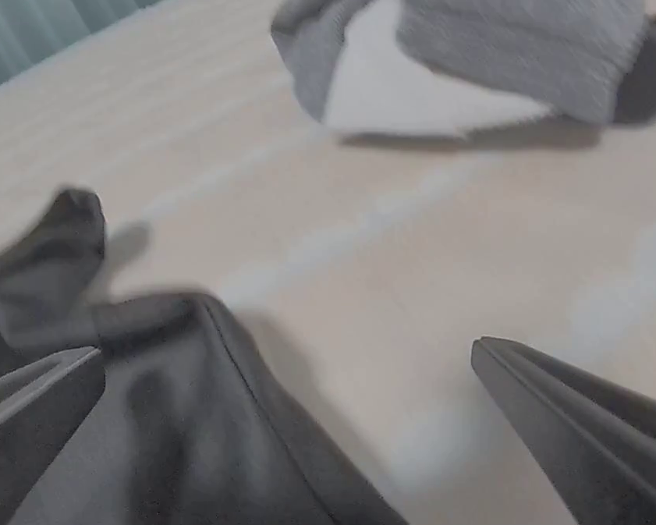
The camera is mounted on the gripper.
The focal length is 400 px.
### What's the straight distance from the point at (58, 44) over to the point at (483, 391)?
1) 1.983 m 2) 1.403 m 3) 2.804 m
2

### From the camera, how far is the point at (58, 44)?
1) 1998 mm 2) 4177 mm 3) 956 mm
3

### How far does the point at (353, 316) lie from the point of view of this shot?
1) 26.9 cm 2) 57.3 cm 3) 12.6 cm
3

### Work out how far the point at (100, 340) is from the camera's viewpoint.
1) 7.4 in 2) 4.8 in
2

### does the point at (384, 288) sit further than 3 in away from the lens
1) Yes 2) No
1

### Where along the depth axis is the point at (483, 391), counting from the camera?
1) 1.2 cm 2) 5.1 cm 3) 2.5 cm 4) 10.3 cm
4

